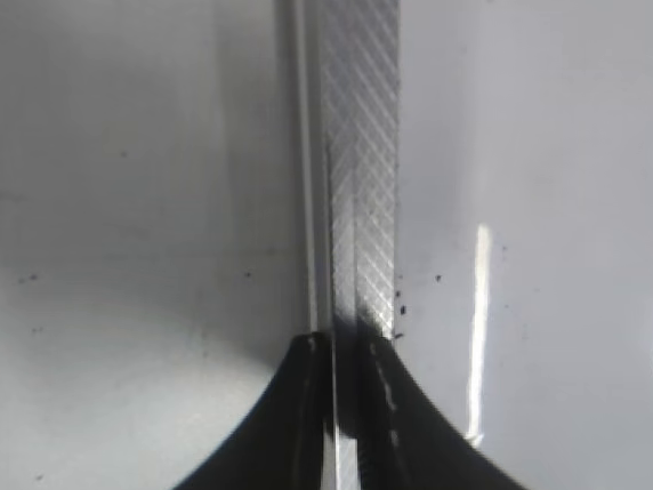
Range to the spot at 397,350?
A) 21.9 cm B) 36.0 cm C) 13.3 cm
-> C
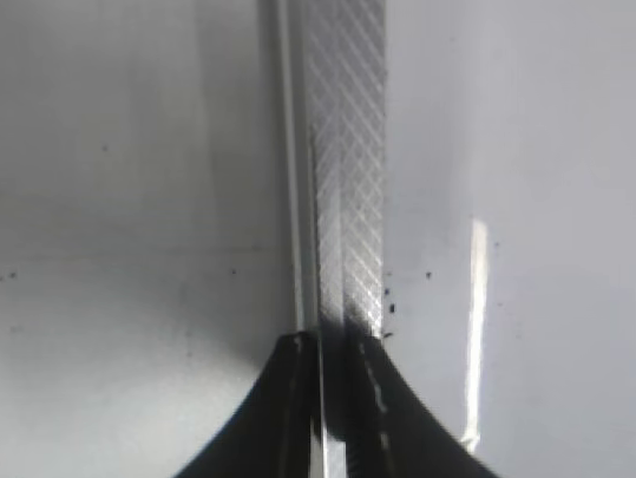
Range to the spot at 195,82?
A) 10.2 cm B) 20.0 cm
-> A
